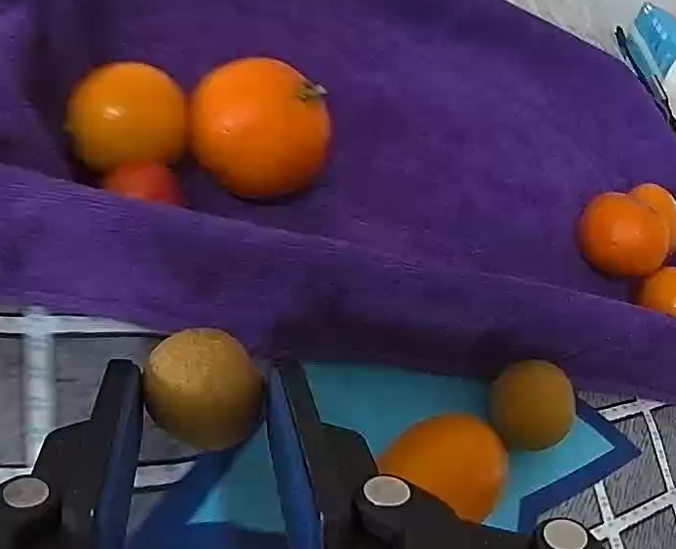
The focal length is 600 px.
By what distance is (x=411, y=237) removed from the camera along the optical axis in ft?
0.66

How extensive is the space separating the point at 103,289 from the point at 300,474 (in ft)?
0.23

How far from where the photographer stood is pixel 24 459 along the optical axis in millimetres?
112

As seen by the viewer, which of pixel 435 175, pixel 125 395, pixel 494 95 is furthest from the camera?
pixel 494 95

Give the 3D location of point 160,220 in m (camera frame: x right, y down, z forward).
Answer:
(-0.037, -0.011, 0.121)

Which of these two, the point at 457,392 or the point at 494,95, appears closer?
the point at 457,392

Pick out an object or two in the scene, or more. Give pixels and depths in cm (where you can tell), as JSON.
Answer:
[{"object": "small red fruit", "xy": [143, 182]}, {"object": "small yellow-green fruit", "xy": [203, 402], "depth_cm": 11.1}]

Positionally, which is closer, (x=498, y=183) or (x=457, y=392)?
(x=457, y=392)

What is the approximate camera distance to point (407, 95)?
254 mm

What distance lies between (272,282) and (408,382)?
59mm

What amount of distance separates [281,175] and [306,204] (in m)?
0.02

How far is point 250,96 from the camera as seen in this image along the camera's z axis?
0.515 feet

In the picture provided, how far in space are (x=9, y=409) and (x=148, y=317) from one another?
0.132ft

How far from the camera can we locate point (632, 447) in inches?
7.82

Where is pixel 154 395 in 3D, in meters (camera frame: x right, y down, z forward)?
(-0.035, 0.024, 0.112)

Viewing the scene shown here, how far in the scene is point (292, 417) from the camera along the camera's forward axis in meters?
0.10

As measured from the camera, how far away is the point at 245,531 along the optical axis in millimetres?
125

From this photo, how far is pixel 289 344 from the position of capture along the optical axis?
15.1 cm
